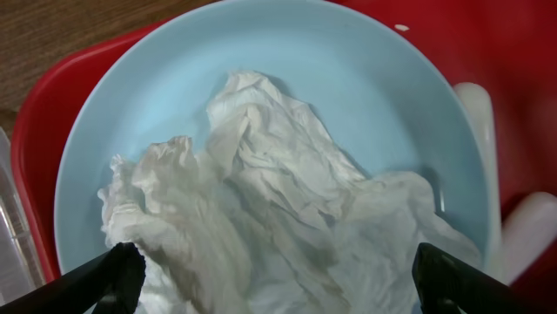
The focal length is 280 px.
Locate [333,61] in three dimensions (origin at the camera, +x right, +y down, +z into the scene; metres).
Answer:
(0.027, -0.047, 0.137)

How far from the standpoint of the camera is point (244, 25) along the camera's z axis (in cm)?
13.3

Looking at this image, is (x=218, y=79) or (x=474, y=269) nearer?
(x=474, y=269)

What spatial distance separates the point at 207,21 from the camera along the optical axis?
130mm

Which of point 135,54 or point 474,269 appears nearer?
point 474,269

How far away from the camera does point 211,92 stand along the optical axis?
5.60 inches

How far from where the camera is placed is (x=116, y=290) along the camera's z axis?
0.267 ft

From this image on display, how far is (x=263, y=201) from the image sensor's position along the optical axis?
13.6cm

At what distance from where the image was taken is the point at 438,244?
0.127 m

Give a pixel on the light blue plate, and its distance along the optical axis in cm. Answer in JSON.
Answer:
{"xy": [365, 78], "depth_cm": 13.6}

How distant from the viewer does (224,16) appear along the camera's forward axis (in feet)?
0.426

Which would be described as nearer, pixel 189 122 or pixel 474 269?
pixel 474 269

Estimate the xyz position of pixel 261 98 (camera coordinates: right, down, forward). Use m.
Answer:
(-0.009, -0.030, 0.141)

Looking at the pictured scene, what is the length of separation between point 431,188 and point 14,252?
20.9 centimetres

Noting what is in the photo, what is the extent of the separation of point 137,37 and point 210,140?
5.8cm

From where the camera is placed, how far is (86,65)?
0.438 feet

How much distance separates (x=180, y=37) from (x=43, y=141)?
82 mm

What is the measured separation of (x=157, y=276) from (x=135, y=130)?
0.070m
